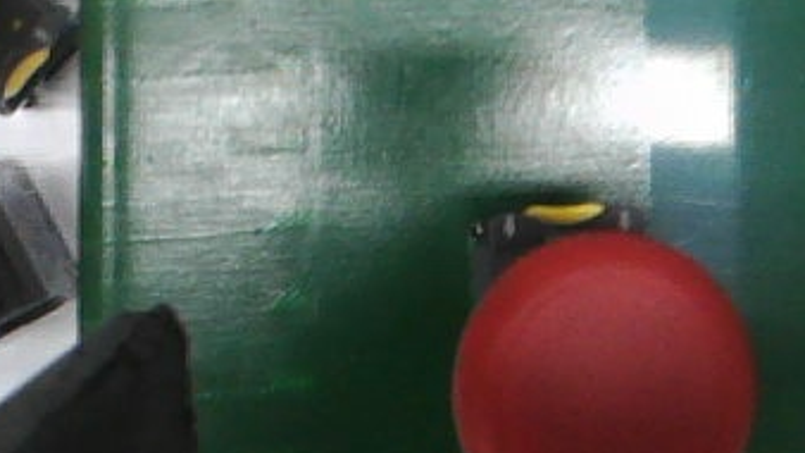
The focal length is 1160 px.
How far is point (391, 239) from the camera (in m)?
0.22
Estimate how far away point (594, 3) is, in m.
0.22
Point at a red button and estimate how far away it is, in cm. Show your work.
Position in the image: (606, 373)
Endpoints: (453, 391), (756, 391)
Apparent size = 756 - 453 = 303 px
True size ≈ 4.3 cm
Distance from the camera = focal length × true size / apparent size = 1160 × 4.3 / 303 = 16.5 cm
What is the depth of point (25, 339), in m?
0.29
